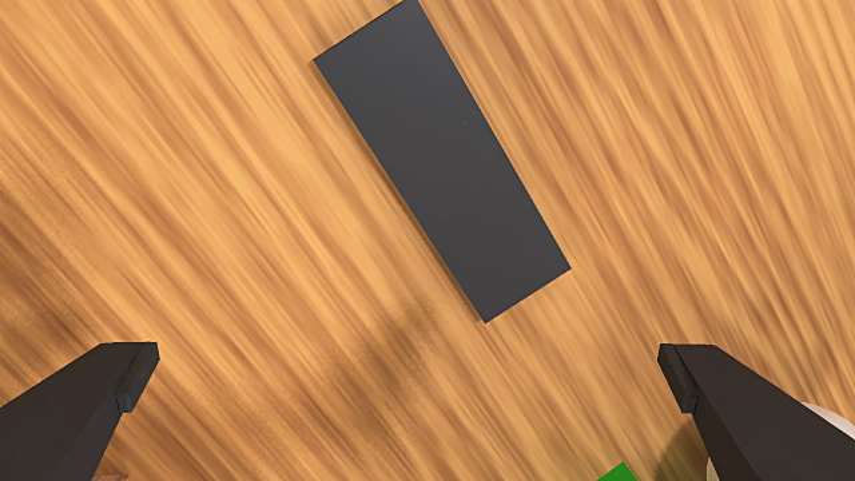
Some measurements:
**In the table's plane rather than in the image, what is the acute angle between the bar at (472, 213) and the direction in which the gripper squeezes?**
58 deg

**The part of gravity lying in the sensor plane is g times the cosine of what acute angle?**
69 deg

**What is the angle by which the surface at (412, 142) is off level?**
0 deg

